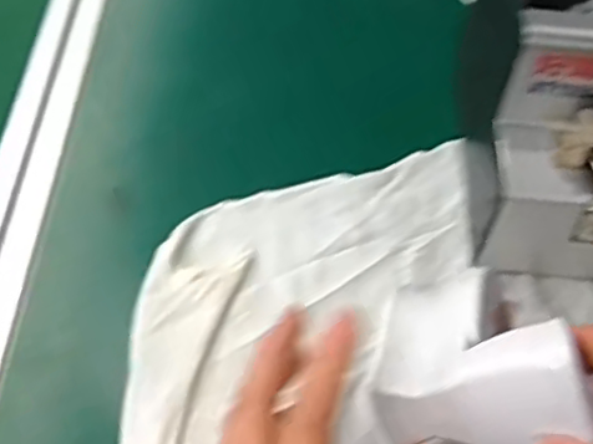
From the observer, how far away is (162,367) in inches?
17.11

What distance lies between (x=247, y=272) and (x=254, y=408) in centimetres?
14.8

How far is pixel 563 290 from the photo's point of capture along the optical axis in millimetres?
475

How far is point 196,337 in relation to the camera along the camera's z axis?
1.465 feet

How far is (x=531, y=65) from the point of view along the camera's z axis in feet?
1.35

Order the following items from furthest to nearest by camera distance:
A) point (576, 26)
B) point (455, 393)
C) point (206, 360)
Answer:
point (206, 360) → point (576, 26) → point (455, 393)

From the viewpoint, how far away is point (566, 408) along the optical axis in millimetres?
321

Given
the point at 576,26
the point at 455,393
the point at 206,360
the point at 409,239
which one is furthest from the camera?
the point at 409,239

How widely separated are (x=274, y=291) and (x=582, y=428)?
20.0 cm

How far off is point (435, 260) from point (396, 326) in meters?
0.12

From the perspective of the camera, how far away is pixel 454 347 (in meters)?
0.35

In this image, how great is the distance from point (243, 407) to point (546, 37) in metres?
0.24

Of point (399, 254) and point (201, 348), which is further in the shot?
point (399, 254)

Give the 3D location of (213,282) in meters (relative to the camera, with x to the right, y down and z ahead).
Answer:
(-0.048, 0.035, 0.466)

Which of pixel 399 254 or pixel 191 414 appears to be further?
pixel 399 254

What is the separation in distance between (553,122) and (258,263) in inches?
7.54

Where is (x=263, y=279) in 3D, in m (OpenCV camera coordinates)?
(-0.020, 0.033, 0.472)

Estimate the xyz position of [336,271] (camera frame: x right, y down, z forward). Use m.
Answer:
(0.025, 0.029, 0.478)

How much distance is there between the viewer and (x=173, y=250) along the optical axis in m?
0.47

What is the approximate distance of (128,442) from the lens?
419 mm

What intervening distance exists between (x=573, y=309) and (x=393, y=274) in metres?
0.11

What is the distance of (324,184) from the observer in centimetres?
51.7
